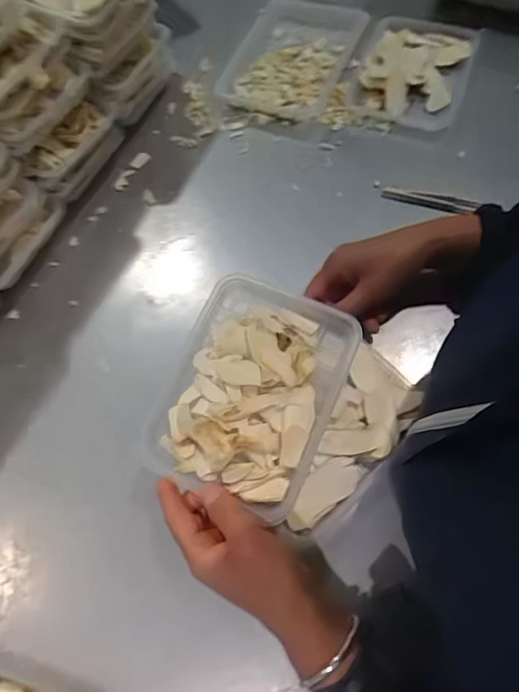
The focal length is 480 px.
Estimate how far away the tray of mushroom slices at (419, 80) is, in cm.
62.4
